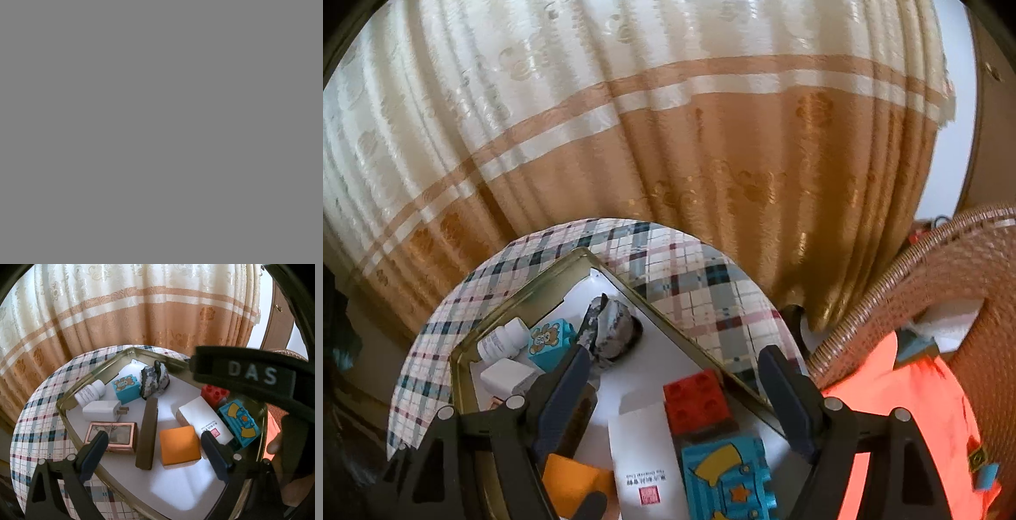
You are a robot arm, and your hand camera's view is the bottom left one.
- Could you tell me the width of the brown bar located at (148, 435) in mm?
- I'd estimate 20 millimeters.
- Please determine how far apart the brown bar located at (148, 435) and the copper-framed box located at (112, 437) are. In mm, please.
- They're about 47 millimeters apart.
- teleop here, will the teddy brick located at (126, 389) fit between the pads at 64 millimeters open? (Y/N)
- Y
